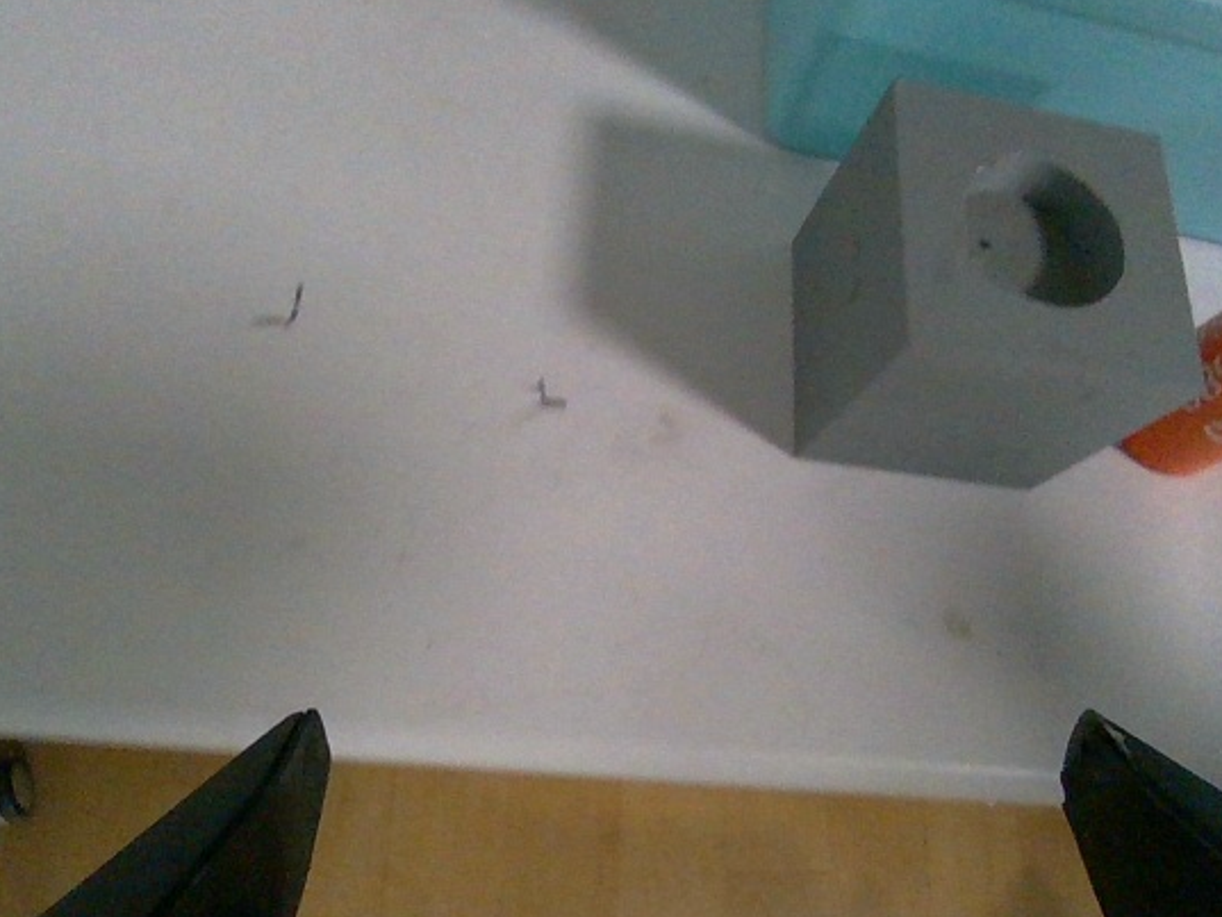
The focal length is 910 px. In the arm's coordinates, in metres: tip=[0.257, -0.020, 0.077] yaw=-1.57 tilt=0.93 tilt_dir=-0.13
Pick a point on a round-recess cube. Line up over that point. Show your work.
Round-recess cube: at (995, 285)
Going straight down, the gripper lands at: (506, 830)
Gap right in the picture ≈ 0.116 m
Gap up in the picture ≈ 0.140 m
Picture right, in the arm's axes = (cos(yaw), sin(yaw)) = (cos(-1.57), sin(-1.57)) = (0.001, -1.000)
Picture up, in the arm's axes = (-sin(yaw), cos(yaw)) = (1.000, 0.001)
Move = gap right · picture right + gap up · picture up = 0.116 · (0.001, -1.000) + 0.140 · (1.000, 0.001) = (0.140, -0.116) m
New position = tip + move = (0.257, -0.020) + (0.140, -0.116) = (0.397, -0.136) m
Length of the move = √(0.140² + (-0.116)²) = 0.182 m
Lined up to begin with (within 0.02 m)? 0.182 ≥ 0.02, so no
